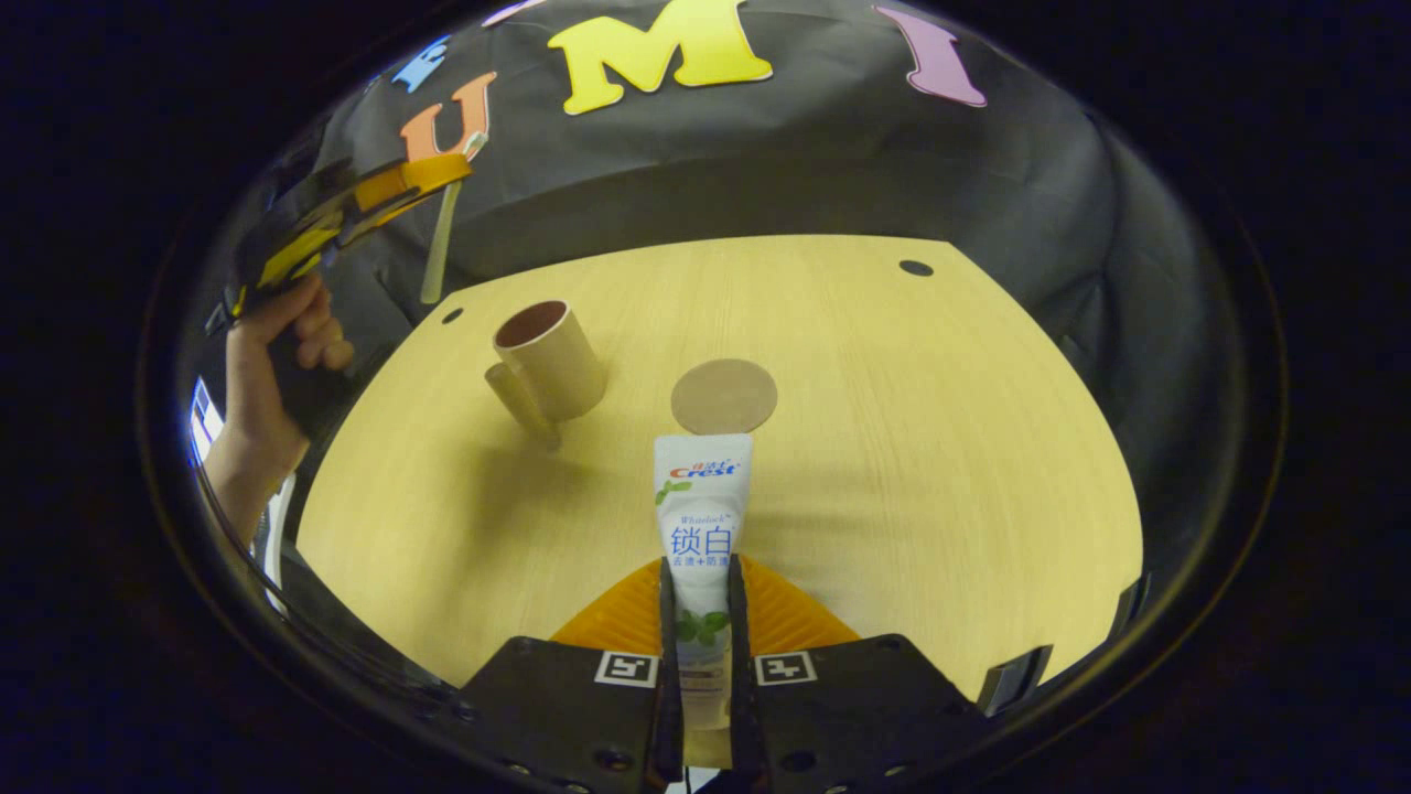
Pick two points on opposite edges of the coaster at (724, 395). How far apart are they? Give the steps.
True size ≈ 9.8 cm
Edges: (670, 397), (777, 397)
Apparent size = 777 − 670 = 107 px
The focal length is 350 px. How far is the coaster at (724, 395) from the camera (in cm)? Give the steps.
Depth = focal length × true size / apparent size = 350 × 9.8 / 107 = 32.1 cm
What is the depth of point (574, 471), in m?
0.288
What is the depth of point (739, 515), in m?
0.147
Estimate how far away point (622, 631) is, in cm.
8.4
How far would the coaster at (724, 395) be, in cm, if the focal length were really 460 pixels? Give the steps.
Depth = focal length × true size / apparent size = 460 × 9.8 / 107 = 42.1 cm
